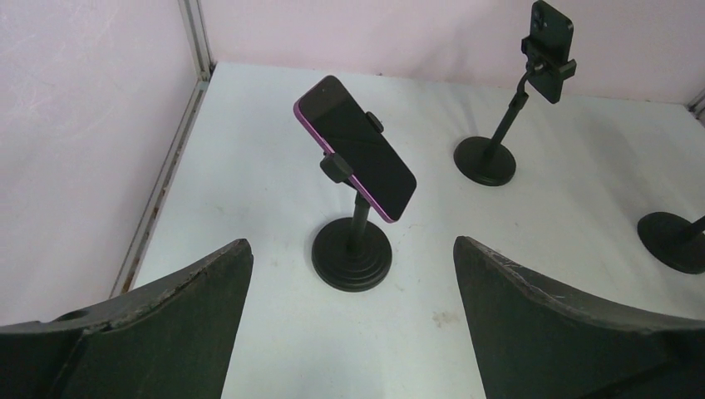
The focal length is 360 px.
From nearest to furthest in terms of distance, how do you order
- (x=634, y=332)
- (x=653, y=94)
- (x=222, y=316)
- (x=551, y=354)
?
1. (x=634, y=332)
2. (x=551, y=354)
3. (x=222, y=316)
4. (x=653, y=94)

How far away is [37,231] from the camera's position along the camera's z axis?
1.145 ft

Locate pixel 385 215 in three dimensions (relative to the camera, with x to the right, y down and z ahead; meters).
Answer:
(0.029, 0.015, 0.342)

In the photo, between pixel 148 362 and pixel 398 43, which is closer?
pixel 148 362

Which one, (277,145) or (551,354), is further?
(277,145)

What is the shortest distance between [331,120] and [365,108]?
15.69 inches

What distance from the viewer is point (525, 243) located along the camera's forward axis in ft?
1.829

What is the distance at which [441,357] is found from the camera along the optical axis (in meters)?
0.437

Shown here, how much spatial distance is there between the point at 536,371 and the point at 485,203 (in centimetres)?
54.7

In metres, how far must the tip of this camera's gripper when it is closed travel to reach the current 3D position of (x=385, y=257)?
0.359

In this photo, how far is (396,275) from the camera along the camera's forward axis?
49.8cm

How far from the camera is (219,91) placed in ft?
2.267

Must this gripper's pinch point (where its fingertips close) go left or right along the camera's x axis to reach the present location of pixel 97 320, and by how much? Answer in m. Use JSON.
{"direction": "left", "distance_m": 0.046}

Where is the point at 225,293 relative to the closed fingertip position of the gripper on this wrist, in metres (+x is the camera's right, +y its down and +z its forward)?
(-0.041, 0.014, -0.029)

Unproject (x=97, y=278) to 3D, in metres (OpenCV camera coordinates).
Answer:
(-0.326, 0.099, 0.448)

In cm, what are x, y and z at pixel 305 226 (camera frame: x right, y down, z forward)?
(-7.3, 3.8, 52.8)

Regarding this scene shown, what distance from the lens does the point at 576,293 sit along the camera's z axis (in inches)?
3.41

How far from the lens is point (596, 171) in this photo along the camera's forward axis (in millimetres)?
680

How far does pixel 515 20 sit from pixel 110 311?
0.841m

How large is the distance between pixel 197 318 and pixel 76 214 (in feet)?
1.344

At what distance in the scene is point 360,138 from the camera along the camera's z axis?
34.8 cm

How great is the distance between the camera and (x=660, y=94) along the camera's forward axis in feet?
2.851

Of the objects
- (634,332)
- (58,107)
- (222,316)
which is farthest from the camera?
(58,107)

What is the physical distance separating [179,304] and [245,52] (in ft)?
2.513

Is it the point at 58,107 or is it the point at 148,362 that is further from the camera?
the point at 58,107

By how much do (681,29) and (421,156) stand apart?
0.637 metres

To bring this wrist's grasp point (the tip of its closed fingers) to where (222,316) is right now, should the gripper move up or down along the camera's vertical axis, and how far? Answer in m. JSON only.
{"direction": "down", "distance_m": 0.020}
